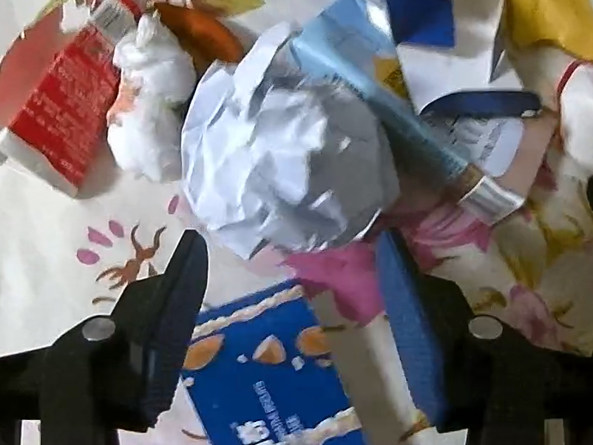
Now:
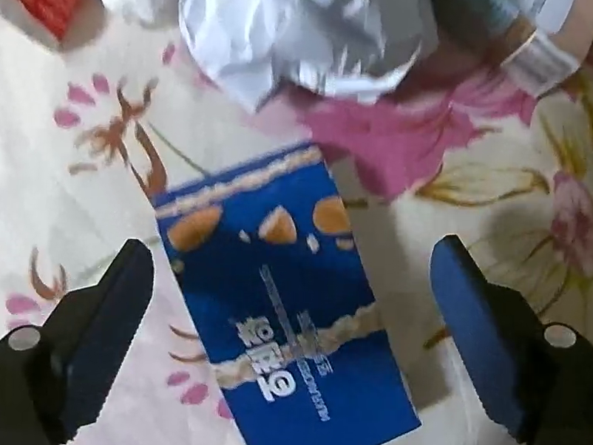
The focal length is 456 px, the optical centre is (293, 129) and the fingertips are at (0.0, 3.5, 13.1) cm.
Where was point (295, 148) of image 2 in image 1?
[282, 286]
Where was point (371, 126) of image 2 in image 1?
[346, 263]
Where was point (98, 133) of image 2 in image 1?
[116, 270]
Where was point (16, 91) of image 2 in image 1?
[41, 230]
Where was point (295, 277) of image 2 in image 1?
[284, 389]
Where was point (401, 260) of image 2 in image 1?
[374, 371]
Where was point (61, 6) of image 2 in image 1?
[79, 160]
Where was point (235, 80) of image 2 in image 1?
[231, 234]
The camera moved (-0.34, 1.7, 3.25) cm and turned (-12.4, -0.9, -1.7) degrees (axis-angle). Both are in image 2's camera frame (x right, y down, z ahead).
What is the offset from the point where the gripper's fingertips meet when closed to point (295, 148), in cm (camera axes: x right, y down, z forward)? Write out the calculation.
Same point in image 1: (282, 286)
Lens distortion: too large to triangulate
Estimated depth ≈ 14.5 cm
Right of the camera = (x - centre x) × depth / focal length = (295 - 293) × 14.5 / 456 = 0.1 cm
Down from the camera = (y - centre y) × depth / focal length = (148 - 129) × 14.5 / 456 = 0.6 cm
From the fingertips = (right, down, depth) - fingertips = (0.1, 0.6, 14.5) - (0.0, 3.5, 13.1) = (0.1, -2.9, 1.4) cm
Is that point where the fingertips would close? no
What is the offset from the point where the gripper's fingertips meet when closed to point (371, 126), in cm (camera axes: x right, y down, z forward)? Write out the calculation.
Same point in image 1: (346, 263)
Lens distortion: too large to triangulate
Estimated depth ≈ 15.9 cm
Right of the camera = (x - centre x) × depth / focal length = (371 - 293) × 15.9 / 456 = 2.7 cm
Down from the camera = (y - centre y) × depth / focal length = (126 - 129) × 15.9 / 456 = -0.1 cm
From the fingertips = (right, down, depth) - fingertips = (2.7, -0.1, 15.9) - (0.0, 3.5, 13.1) = (2.7, -3.6, 2.8) cm
Is that point where the fingertips would close? no
